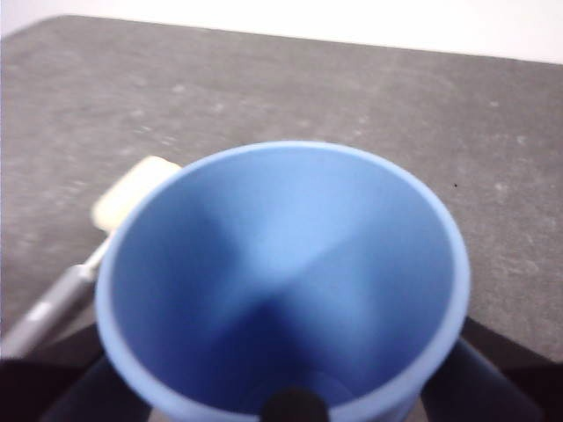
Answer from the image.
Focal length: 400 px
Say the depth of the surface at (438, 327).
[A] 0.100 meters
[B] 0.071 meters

[B]

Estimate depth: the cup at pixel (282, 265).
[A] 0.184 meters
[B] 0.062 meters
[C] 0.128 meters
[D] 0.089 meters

[C]

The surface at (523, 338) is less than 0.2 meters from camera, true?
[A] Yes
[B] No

[B]

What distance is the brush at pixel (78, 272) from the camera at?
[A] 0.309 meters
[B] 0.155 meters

[A]

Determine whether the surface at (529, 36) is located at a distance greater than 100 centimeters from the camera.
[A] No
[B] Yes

[A]

